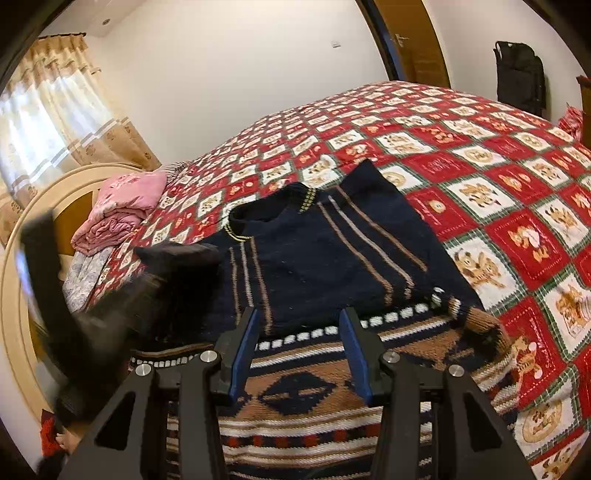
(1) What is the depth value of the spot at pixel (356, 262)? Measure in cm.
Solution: 22.1cm
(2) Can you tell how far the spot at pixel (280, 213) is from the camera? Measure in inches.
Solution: 13.8in
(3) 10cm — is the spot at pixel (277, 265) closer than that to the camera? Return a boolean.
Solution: false
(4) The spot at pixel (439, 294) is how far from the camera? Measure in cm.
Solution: 15.6cm
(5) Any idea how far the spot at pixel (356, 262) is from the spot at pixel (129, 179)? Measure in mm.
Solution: 1289mm
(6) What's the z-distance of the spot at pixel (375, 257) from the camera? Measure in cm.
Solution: 21.2cm
